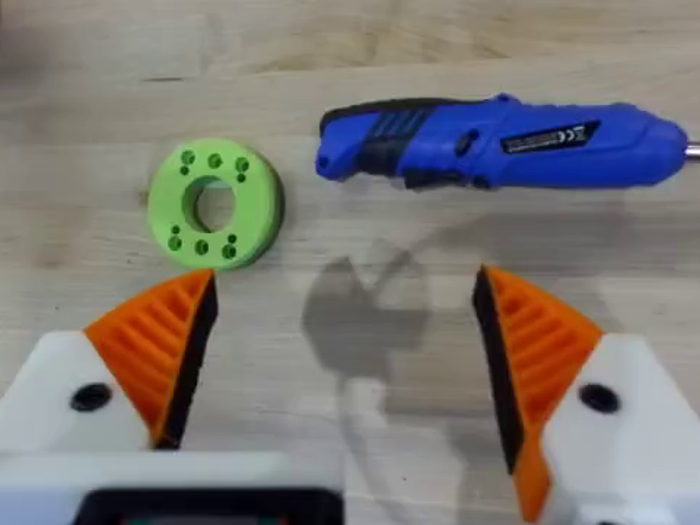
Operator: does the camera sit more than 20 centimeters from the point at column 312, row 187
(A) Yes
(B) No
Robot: A
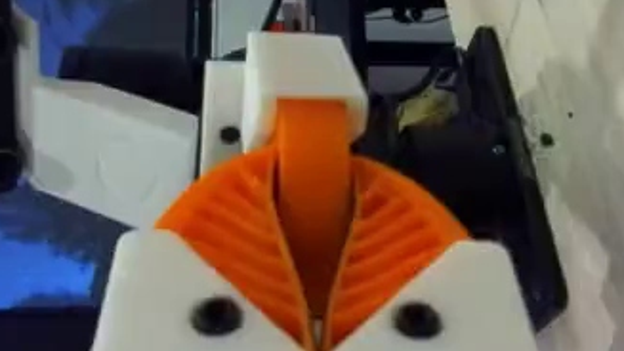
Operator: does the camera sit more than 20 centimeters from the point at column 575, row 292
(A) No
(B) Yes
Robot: B
